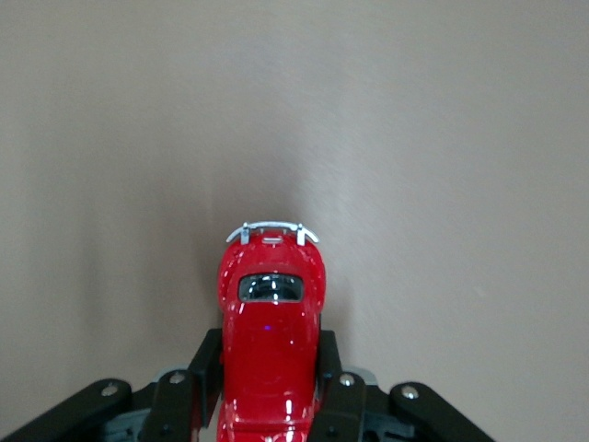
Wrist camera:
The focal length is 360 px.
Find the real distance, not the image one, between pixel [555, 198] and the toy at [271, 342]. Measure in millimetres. 159 mm
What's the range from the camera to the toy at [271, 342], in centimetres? 12.6 cm
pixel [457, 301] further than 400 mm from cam no
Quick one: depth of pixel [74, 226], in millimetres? 159 mm
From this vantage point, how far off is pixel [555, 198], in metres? 0.178 m
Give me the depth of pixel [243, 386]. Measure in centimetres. 12.5 cm
